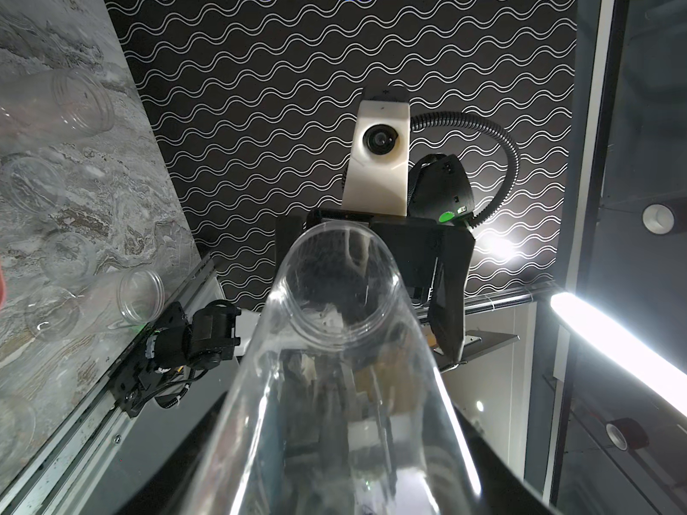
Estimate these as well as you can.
The white light bar at (651,383) has a depth from the camera of 0.505m.
From the camera's viewpoint, the closer of the surface at (177,222) and the surface at (73,492) is the surface at (73,492).
The white light bar at (651,383) and the surface at (73,492) sit about 0.845m from each other.
The picture puts the black wavy-patterned wall at (242,112) at a depth of 0.627m.
The distance between the lens and the surface at (255,285) is 0.786m.
The estimated distance from the surface at (57,142) to the black wavy-patterned wall at (242,112) is 0.343m.
The camera is separated from the surface at (459,430) by 0.071m.
